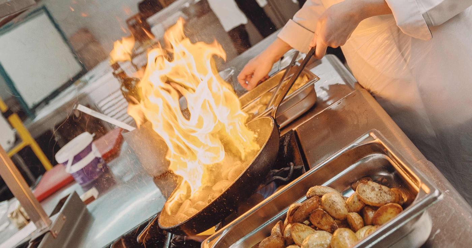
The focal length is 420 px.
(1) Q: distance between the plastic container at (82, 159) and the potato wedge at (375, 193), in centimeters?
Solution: Around 94.0 cm, point to point.
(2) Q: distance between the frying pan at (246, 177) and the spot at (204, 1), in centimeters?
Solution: Around 118.8 cm, point to point.
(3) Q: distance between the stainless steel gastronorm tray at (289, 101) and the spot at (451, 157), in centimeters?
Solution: Around 42.4 cm, point to point.
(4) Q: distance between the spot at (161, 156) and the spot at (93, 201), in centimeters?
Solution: Around 30.3 cm, point to point.
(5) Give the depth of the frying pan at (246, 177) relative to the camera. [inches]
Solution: I'd estimate 35.5 in.
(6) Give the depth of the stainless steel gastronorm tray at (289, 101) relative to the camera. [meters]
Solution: About 1.159 m.
